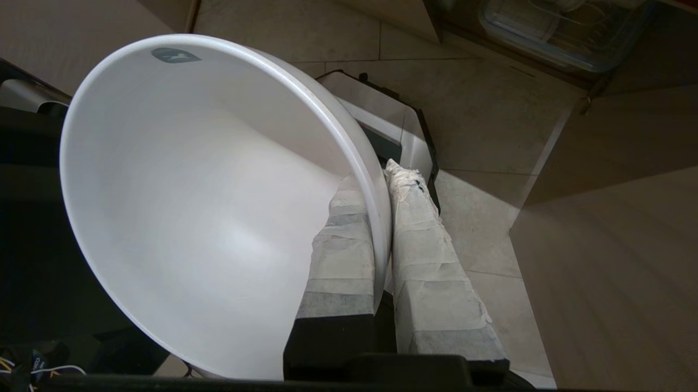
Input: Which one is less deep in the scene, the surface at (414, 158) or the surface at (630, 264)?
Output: Of the surface at (414, 158) and the surface at (630, 264), the lower depth value goes to the surface at (630, 264).
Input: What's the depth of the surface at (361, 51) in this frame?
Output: The depth at the surface at (361, 51) is 111.5 cm.
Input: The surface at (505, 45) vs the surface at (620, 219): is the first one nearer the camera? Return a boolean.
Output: false
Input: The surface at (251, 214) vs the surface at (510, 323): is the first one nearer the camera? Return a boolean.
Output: true
